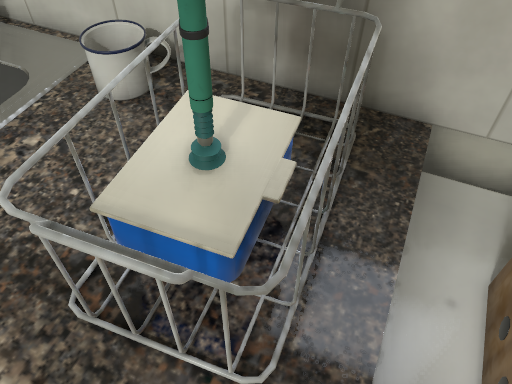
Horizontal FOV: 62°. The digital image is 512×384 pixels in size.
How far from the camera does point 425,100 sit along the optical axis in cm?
56.4

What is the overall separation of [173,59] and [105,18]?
126mm

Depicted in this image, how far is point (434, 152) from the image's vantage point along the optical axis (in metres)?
0.62

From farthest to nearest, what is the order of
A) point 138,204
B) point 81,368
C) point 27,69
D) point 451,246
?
1. point 27,69
2. point 451,246
3. point 81,368
4. point 138,204

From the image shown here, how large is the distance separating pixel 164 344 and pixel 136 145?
271 millimetres

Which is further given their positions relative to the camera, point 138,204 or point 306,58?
point 306,58

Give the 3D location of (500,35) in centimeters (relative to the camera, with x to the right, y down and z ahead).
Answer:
(27.1, -17.4, 47.5)

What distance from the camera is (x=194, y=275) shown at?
24.7 centimetres

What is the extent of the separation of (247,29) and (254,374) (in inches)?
17.60

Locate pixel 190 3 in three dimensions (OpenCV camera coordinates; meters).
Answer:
(-0.041, -0.118, 0.267)

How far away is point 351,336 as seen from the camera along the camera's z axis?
1.264 ft

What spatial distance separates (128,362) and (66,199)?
0.700 feet

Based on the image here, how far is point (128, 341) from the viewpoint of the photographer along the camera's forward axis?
0.38 m

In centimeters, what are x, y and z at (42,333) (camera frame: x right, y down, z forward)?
(-19.2, 12.7, 38.5)

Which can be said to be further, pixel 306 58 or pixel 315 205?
pixel 306 58

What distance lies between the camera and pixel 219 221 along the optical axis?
33.0 centimetres

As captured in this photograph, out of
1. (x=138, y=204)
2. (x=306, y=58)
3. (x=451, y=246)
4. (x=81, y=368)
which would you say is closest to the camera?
(x=138, y=204)

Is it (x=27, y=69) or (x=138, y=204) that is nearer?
(x=138, y=204)

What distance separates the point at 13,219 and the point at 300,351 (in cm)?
33.8

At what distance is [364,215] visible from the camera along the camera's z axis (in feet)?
1.57

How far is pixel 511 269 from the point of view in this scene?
0.43 metres

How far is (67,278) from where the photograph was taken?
0.33 metres

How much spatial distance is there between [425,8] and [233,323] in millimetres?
403
